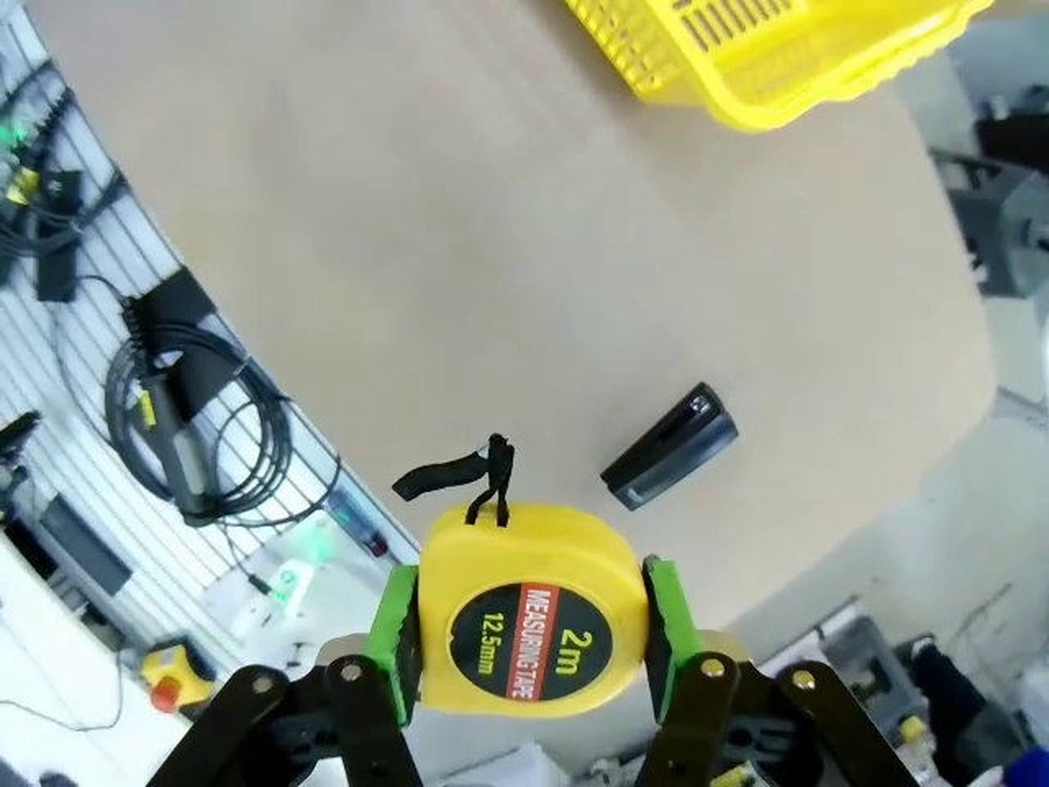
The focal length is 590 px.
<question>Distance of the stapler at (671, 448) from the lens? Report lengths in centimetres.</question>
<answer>45.0 cm</answer>
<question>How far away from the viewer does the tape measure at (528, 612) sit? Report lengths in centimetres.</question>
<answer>12.0 cm</answer>
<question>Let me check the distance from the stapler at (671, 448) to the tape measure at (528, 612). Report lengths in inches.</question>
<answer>13.7 in</answer>
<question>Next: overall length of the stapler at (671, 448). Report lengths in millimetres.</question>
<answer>112 mm</answer>
